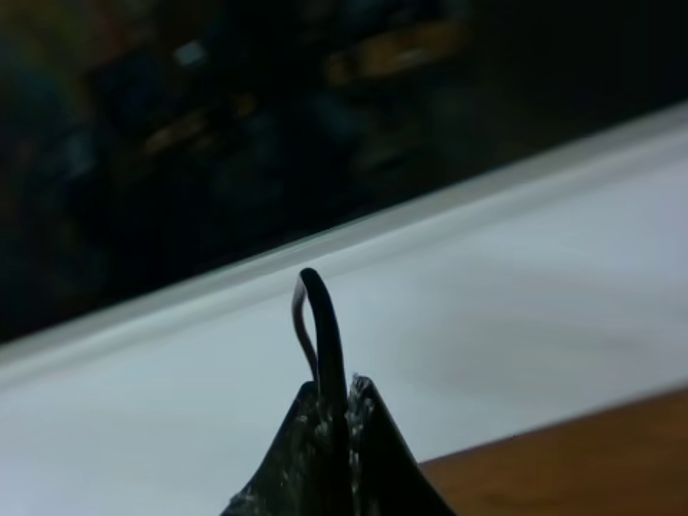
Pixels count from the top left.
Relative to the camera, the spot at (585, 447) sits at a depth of sixty-two centimetres.
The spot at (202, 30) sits eighty-seven centimetres from the camera.
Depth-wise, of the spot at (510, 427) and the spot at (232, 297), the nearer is the spot at (232, 297).
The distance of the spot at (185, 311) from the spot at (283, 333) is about eleven centimetres.
